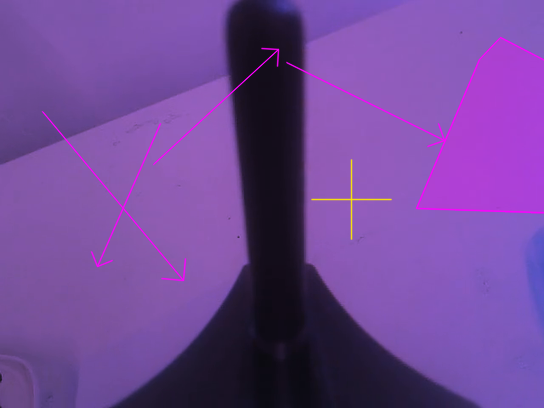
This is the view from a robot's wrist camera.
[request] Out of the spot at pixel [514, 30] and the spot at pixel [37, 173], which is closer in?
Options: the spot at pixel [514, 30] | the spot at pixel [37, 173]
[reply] the spot at pixel [514, 30]
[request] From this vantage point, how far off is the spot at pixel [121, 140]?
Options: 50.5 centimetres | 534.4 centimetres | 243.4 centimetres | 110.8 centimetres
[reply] 50.5 centimetres
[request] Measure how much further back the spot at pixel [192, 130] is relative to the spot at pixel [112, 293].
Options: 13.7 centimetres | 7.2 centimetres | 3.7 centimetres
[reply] 7.2 centimetres
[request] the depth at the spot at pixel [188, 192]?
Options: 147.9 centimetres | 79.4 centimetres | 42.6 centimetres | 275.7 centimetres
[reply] 42.6 centimetres
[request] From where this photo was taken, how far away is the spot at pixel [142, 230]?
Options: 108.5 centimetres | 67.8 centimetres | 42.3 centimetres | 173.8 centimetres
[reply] 42.3 centimetres
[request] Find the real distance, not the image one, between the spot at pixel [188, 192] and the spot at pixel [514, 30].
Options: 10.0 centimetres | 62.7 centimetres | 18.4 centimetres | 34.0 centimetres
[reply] 34.0 centimetres
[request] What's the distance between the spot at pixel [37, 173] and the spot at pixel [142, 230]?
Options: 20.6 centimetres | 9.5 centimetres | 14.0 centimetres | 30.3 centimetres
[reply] 20.6 centimetres
